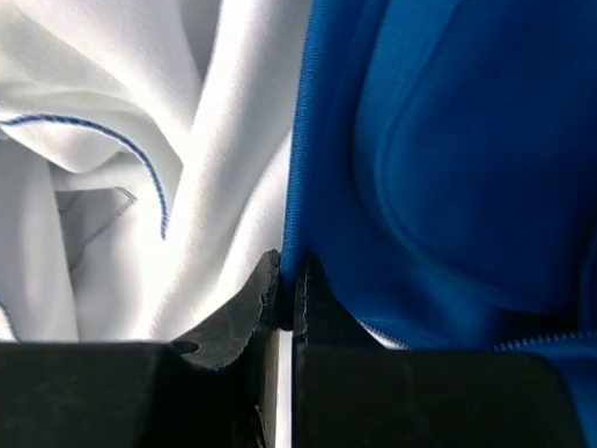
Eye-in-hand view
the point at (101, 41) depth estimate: 14 cm.
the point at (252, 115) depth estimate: 15 cm.
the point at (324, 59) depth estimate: 12 cm.
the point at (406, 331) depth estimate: 17 cm.
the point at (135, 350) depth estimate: 3 cm.
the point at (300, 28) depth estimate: 14 cm.
